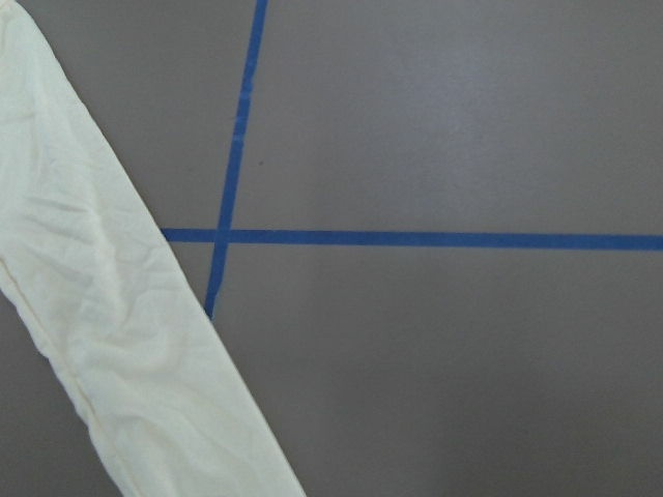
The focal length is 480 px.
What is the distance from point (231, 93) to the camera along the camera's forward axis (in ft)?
1.22

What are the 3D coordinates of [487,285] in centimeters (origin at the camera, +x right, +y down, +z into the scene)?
(9.4, 2.3, 29.3)

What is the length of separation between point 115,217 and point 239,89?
13.5 cm

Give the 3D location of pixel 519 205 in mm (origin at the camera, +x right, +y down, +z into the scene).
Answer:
(119, -27, 306)

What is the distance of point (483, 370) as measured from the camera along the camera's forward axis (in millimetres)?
277

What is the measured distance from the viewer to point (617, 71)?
1.068ft

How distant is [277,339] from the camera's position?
0.30 metres

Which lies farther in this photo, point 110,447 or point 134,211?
point 134,211

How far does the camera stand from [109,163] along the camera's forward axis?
0.37m

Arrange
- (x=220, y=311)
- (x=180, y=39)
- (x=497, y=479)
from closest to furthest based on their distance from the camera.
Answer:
(x=497, y=479) < (x=220, y=311) < (x=180, y=39)

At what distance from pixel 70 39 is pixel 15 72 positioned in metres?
0.06

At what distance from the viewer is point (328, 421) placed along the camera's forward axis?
0.924ft

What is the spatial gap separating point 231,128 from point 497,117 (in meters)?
0.19

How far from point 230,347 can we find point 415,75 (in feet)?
0.76

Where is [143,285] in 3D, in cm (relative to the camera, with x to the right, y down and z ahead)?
(-13.0, 2.6, 32.9)

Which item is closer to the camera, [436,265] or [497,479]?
[497,479]

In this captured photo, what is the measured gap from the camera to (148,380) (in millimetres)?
306

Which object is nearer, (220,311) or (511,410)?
(511,410)

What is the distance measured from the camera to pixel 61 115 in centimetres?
39.3

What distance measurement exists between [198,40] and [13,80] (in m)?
0.17

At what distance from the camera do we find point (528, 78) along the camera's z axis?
1.099ft

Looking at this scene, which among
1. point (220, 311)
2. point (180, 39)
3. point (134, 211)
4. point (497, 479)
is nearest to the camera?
point (497, 479)

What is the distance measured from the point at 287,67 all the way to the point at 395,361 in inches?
9.31
